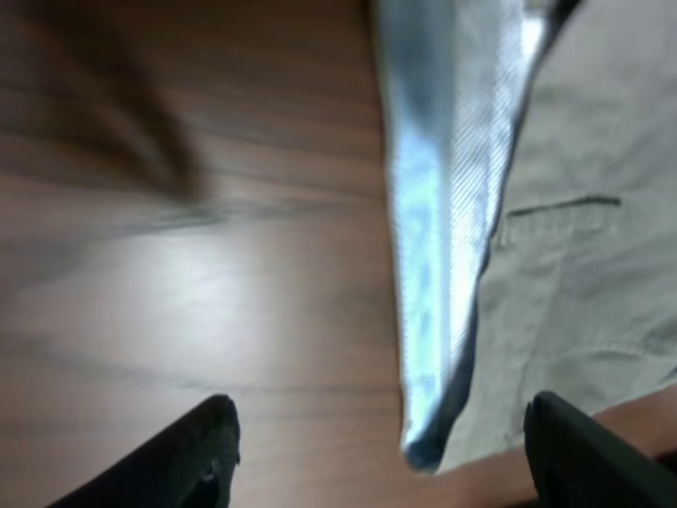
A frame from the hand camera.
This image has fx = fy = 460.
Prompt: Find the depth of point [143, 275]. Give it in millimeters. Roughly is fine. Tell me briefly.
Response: Looks like 128mm.

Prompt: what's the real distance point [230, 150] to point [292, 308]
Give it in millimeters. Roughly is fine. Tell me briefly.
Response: Approximately 54mm.

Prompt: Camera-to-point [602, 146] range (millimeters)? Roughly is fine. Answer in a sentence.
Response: I'd estimate 156mm.

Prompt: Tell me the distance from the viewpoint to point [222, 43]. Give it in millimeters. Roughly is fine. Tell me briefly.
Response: 105mm, roughly.

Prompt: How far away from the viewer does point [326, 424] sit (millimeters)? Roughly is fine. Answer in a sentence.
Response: That's 182mm.

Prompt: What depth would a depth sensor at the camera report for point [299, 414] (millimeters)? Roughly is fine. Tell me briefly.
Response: About 174mm from the camera.

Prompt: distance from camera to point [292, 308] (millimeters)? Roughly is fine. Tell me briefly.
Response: Close to 149mm.

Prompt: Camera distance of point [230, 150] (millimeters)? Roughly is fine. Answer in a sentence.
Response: It's 118mm away.

